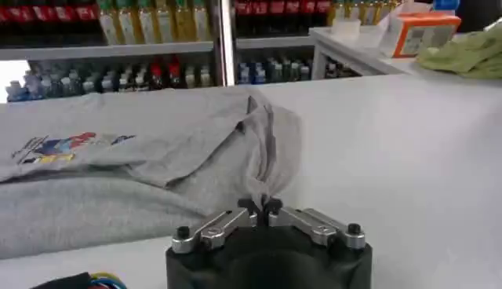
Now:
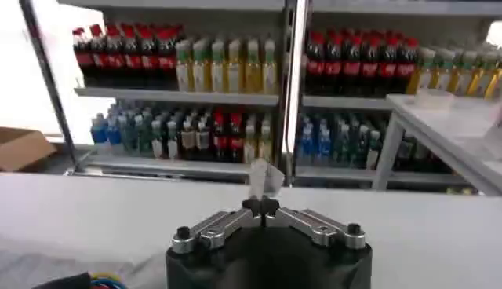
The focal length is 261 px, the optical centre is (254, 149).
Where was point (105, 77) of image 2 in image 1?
[12, 35]
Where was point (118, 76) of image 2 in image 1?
[29, 33]
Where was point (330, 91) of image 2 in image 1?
[260, 32]
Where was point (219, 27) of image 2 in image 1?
out of view
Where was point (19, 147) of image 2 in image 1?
out of view
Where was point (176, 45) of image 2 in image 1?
out of view
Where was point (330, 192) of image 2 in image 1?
[269, 87]
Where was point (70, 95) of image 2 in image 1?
out of view
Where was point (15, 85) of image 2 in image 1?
out of view
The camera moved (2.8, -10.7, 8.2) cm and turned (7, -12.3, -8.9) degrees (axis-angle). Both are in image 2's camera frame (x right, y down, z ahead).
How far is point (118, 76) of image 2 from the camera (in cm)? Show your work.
Same point in image 1: (29, 33)
Lens distortion: small
Corrected for the turn = (29, 33) rotated by (-7, 12.3, 8.9) degrees = (134, 58)
Shift in y = 58 − 76 = -18 px
Pixels from centre = 58 − 149 = -91 px
Depth = (focal length × move down − pixels from centre × move ahead) / shift = (261 × (-10.7) − (-91) × 8.2) / (-18) = (-2792.7 − (-746.2)) / (-18) = -2046.5 / (-18) = 113.7 cm
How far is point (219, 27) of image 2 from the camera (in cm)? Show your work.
Same point in image 1: out of view, so can't triangulate
Depth ≈ 130.0 cm
